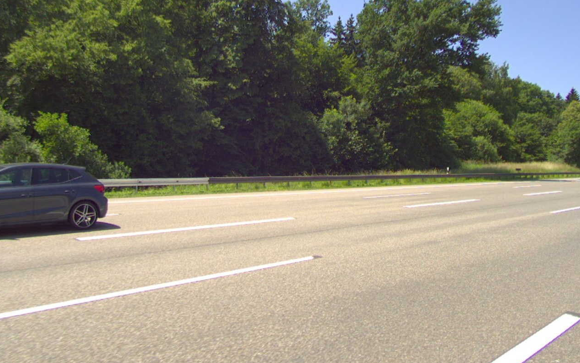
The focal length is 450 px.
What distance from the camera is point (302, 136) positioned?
45608 mm

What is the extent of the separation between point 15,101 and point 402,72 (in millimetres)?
42130

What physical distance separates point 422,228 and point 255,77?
32.0 metres

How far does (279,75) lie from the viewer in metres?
42.5

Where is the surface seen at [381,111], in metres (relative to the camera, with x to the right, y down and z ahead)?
(11.16, -8.41, 57.25)

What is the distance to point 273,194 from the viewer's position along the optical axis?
843 inches

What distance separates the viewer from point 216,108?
35.6 metres

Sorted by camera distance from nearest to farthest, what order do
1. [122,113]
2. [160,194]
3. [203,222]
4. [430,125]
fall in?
[203,222] < [160,194] < [122,113] < [430,125]

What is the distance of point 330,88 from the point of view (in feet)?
169

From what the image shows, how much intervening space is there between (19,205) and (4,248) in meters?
1.62

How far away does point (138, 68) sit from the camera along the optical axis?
1371 inches

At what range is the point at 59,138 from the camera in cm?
2243

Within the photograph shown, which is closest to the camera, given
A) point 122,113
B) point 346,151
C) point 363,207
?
point 363,207

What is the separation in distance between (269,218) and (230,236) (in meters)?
3.13

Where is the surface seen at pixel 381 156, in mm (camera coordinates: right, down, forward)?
(10063, -2698, 51751)

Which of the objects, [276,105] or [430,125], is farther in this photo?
[430,125]

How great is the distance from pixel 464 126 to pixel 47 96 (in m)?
65.0

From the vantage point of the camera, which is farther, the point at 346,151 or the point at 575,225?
the point at 346,151

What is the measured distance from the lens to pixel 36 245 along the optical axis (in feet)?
25.2

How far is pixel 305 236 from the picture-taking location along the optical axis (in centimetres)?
934

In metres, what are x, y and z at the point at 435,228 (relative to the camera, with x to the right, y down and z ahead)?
(3.37, 1.04, 10.98)

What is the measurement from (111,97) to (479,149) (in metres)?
63.0

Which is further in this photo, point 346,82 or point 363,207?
point 346,82
